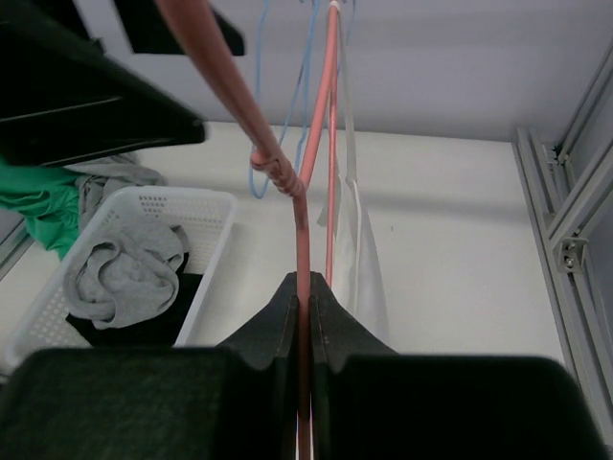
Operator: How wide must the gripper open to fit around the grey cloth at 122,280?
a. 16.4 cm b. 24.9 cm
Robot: a.
